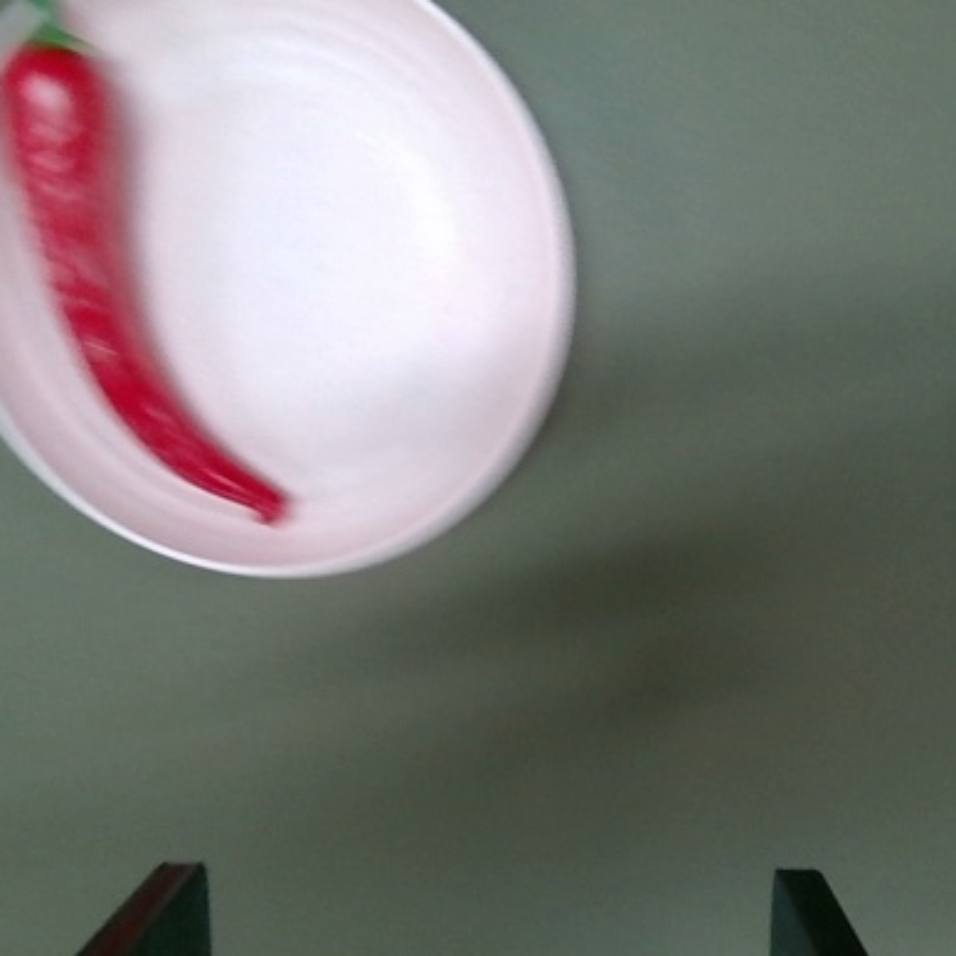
camera image wise should i go up or down to be aiming at the plate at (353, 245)
Tell me briefly.
Head up to aim at the plate.

Please estimate how far the red chili pepper lies ahead of the gripper tips along its pointing axis. Tell me briefly.
Close to 133 millimeters.

Does the end effector need a leftward or rightward shift to align with the red chili pepper? Tell me briefly.
Should be left.

Tell me whether the plate sits left of the fingers. Write 1 for yes and 0 for no.
1

Is the plate beyond where the jaws end up after a 400 millimeters advance along their pointing direction? Write 1 for yes and 0 for no.
0

Tell me the up/down offset of the red chili pepper relative to the end effector's line of sight in the wrist image. Tell me briefly.
The red chili pepper is 179 millimeters up.

